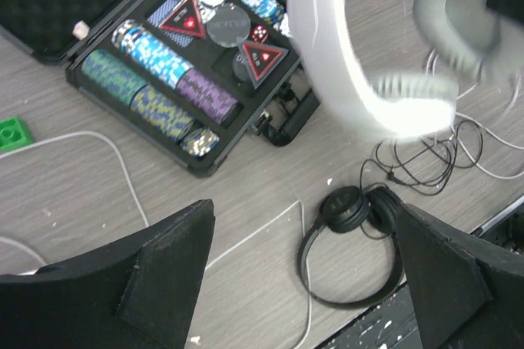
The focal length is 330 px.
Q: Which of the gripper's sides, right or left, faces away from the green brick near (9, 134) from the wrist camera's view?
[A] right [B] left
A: [A] right
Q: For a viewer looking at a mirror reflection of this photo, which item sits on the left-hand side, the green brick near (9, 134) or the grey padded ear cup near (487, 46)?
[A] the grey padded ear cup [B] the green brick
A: [A] the grey padded ear cup
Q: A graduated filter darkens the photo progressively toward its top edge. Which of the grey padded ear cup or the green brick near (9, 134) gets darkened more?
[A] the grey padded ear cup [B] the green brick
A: [A] the grey padded ear cup
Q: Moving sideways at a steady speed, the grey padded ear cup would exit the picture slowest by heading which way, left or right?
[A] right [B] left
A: [B] left
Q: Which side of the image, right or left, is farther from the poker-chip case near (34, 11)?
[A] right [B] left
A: [A] right
